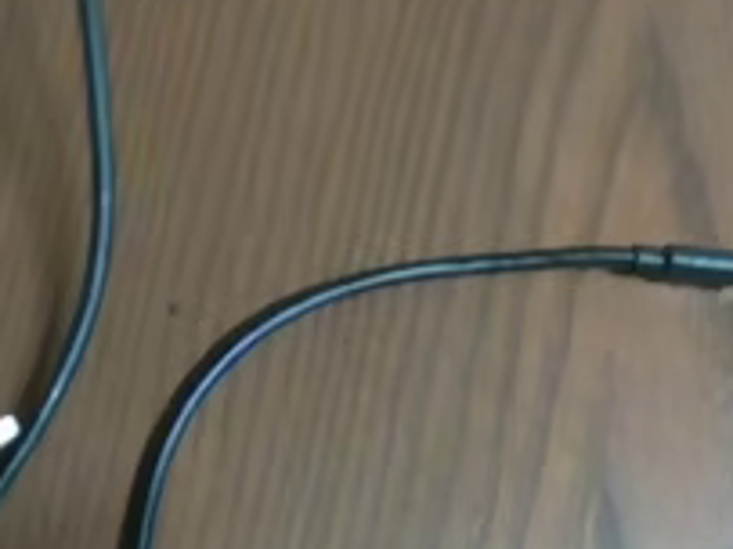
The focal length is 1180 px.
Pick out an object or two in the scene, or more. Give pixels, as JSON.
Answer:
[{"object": "black cord", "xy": [359, 287]}]

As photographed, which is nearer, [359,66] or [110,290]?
[110,290]

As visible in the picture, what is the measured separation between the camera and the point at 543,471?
0.25 m

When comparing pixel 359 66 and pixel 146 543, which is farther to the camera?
pixel 359 66

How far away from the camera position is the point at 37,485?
0.765 feet

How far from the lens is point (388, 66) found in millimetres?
285

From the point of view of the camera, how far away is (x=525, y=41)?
294mm

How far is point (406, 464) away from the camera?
0.25 meters

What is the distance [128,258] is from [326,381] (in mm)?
51

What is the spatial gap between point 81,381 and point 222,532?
44mm

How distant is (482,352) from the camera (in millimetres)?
261

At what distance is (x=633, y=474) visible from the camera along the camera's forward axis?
0.840 feet

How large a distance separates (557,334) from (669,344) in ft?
0.09

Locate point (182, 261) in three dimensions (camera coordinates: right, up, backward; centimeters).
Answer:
(-4.1, 0.2, -25.7)

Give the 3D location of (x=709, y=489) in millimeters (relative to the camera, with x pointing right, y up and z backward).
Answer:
(75, -47, -258)

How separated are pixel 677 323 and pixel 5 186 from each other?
153 millimetres

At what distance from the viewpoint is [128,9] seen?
28.0 centimetres

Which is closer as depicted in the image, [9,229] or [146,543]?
[146,543]
